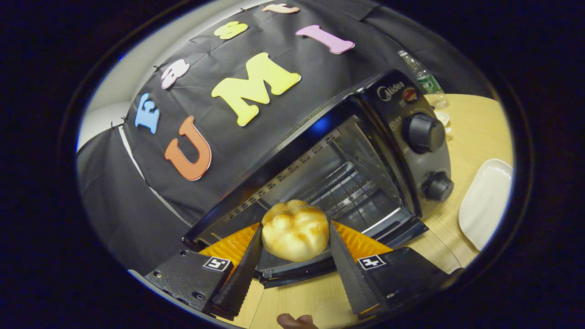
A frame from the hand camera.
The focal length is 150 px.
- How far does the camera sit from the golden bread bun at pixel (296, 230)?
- Looks like 12.1 cm.
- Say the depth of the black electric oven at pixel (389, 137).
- Estimated at 10.1 cm.
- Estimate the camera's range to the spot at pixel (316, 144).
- Depth: 10.5 cm.
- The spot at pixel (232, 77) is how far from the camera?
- I'd say 51.2 cm.
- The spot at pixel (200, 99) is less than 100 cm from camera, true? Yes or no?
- yes
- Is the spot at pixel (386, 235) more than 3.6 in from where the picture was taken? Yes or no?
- yes
